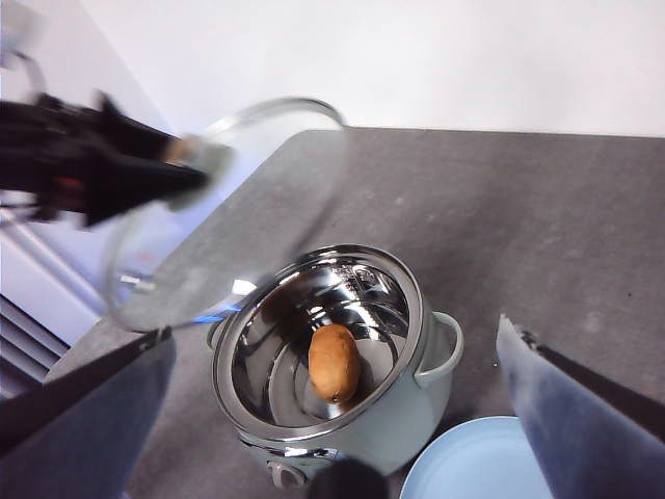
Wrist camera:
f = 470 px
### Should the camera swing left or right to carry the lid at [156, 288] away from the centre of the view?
Right.

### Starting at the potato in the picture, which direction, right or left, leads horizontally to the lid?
Left.

